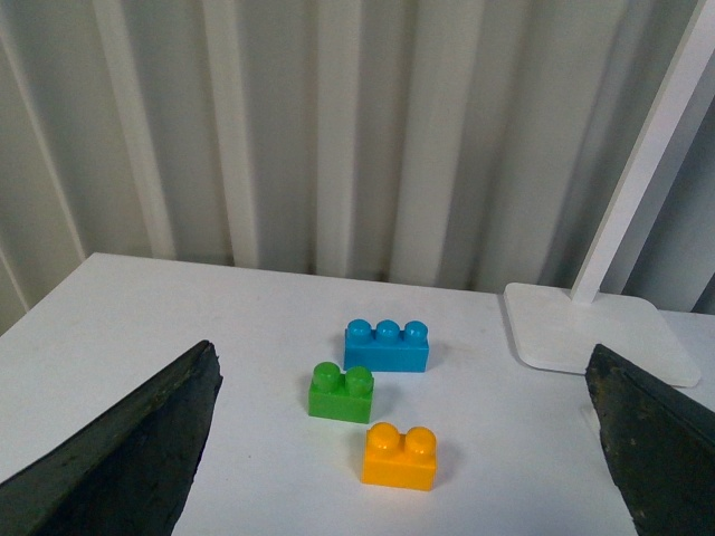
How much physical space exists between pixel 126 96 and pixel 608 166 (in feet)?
2.184

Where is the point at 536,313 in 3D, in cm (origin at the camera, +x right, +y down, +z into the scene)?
(24.9, 5.4, 61.5)

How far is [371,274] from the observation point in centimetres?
75.5

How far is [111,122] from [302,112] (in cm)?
28.3

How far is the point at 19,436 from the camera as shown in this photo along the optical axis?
424mm

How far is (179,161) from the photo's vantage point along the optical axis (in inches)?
26.49

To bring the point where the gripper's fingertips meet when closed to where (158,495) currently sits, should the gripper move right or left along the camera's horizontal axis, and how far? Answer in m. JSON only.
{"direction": "left", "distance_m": 0.044}

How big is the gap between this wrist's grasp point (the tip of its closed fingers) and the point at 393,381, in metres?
0.422

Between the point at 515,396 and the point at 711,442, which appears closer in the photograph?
the point at 711,442

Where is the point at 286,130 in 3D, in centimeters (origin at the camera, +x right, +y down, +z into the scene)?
(-10.0, -20.6, 63.6)

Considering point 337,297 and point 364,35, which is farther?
point 337,297

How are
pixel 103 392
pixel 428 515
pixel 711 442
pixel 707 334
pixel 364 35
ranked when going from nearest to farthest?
pixel 711 442 → pixel 428 515 → pixel 103 392 → pixel 364 35 → pixel 707 334

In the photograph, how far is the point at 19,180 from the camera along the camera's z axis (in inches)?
28.22

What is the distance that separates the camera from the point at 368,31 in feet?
1.789

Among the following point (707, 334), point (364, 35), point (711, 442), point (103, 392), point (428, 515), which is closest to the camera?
point (711, 442)

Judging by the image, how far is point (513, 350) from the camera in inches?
22.49

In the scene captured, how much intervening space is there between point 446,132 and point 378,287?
241 mm

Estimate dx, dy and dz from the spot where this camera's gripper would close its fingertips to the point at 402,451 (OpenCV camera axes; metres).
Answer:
(0.030, 0.135, 0.283)

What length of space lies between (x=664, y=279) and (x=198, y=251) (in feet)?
2.473

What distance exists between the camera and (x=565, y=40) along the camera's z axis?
530 millimetres

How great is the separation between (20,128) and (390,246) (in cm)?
58.7

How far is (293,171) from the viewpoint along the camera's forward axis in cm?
67.2

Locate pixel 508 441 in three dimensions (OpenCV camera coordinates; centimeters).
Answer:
(15.4, 17.0, 45.0)

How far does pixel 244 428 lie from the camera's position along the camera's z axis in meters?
0.442

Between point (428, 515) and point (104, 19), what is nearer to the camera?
point (428, 515)

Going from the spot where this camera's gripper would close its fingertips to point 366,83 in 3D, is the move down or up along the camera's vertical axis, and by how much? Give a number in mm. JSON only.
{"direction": "up", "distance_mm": 269}

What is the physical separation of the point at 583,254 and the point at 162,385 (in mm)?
709
